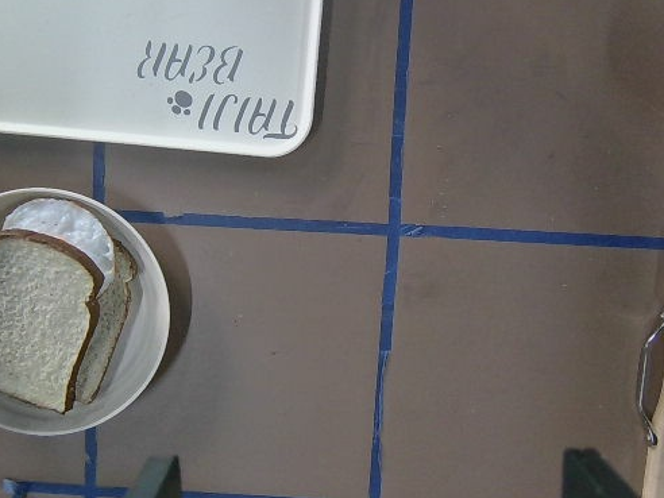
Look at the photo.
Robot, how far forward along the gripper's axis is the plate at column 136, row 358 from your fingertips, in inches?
That'd be 13.5 inches.
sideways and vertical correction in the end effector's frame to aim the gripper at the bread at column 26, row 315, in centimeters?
Move the gripper 24.3 centimeters left and 3.0 centimeters down.
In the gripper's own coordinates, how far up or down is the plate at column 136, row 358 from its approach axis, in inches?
The gripper's vertical error to the plate at column 136, row 358, expressed in its own frame, is 2.7 inches down.
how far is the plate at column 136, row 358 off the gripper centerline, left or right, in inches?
My estimate is 6.4 inches left.
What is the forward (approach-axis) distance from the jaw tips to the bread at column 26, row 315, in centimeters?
The bread at column 26, row 315: 32.6 centimeters.
